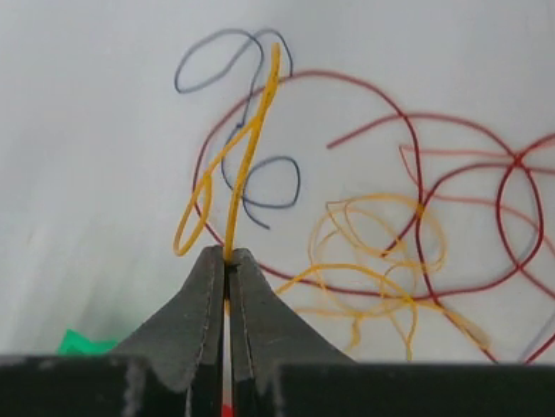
### Please report how much more distance separates the camera from the spot at pixel x=24, y=168 than from the spot at pixel x=230, y=288. Round it.
Around 49 cm, I think.

### Does the camera see the spot at pixel x=199, y=170 at a greater distance than the spot at pixel x=476, y=370?
yes

### Work out how far the spot at pixel x=435, y=88 is from the camera's viewpoint. Round it.
51 cm.

### Work out how far the spot at pixel x=498, y=136 is from the spot at pixel x=24, y=168. Round it.
About 48 cm, straight-line.

### Of the spot at pixel x=498, y=136 and the spot at pixel x=2, y=314, which is a longer way from the camera?
I think the spot at pixel x=2, y=314.

### Distance, the spot at pixel x=199, y=170 to the spot at pixel x=230, y=288? Round it.
They're about 45 cm apart.

